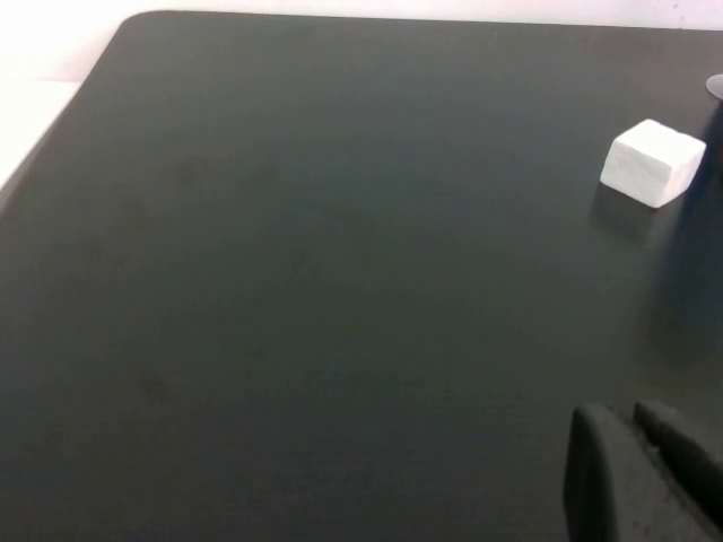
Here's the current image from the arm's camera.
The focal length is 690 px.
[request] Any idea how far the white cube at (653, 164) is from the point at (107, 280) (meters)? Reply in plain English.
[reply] 0.267 m
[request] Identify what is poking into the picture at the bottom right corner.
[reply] It is the dark fingers of a gripper.
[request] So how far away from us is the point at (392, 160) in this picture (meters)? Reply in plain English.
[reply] 0.384 m, roughly.
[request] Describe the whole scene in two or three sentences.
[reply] A mostly empty dark tabletop with a rounded far corner fills the view, against a bright white background. A white block sits toward the upper right, beside a partly visible object cut off by the right edge. Dark gripper fingers reach in from the lower right corner.
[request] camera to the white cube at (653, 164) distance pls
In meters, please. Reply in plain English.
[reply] The white cube at (653, 164) sits about 0.351 m away.
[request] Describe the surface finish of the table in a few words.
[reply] Dark, plain and slightly smudged
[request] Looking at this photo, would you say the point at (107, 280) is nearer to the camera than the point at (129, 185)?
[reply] yes
